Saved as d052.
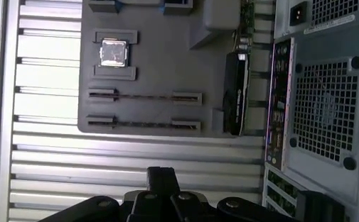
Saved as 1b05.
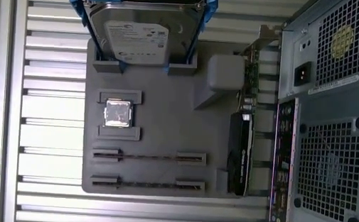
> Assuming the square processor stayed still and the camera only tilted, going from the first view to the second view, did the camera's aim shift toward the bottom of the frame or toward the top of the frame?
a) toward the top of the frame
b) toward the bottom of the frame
a
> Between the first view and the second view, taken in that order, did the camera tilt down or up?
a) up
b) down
a
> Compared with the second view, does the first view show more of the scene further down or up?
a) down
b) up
a
